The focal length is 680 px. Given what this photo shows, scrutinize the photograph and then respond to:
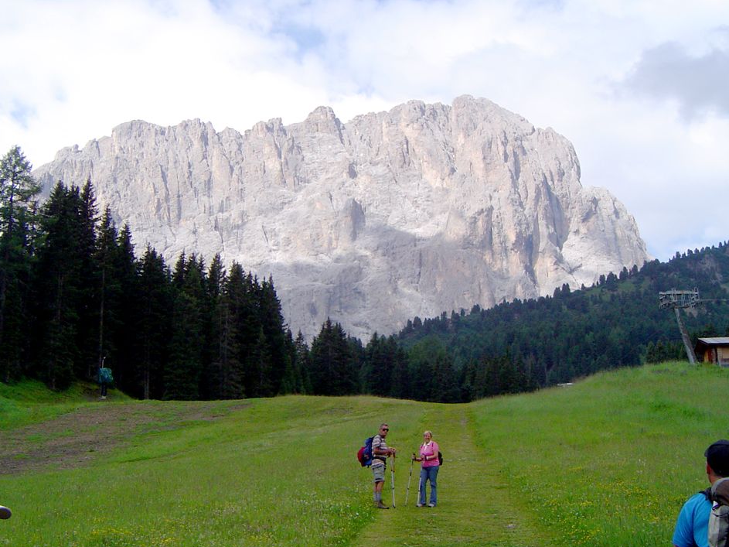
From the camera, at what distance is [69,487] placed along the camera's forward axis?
80.5ft

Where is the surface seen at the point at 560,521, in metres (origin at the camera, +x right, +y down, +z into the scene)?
(4.65, 5.90, 16.13)

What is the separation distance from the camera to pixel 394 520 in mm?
18094

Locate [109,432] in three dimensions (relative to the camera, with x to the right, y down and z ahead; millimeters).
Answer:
(-16819, 10453, 44628)

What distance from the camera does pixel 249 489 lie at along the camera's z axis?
2210cm

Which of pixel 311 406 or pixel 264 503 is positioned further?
pixel 311 406

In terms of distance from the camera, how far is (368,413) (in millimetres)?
56504

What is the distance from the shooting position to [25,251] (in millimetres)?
57115

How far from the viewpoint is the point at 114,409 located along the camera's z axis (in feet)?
170

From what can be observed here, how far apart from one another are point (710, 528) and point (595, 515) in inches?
396

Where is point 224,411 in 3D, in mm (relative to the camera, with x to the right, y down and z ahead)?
(-11294, 11112, 54678)

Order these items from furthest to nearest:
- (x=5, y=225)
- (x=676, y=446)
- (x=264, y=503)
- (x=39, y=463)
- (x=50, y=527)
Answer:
(x=5, y=225) → (x=39, y=463) → (x=676, y=446) → (x=264, y=503) → (x=50, y=527)

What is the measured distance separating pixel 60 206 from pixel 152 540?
196 feet

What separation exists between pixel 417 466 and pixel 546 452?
560cm

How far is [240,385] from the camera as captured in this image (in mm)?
78063

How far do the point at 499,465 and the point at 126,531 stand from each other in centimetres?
1687

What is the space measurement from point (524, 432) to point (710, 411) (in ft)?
32.4

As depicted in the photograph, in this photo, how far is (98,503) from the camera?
20214 millimetres

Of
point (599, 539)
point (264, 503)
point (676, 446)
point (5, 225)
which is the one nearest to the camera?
point (599, 539)

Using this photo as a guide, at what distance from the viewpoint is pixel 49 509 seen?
18961mm

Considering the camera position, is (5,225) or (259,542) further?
(5,225)

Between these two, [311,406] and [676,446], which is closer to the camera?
[676,446]

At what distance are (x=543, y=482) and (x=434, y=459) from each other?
3.88 m
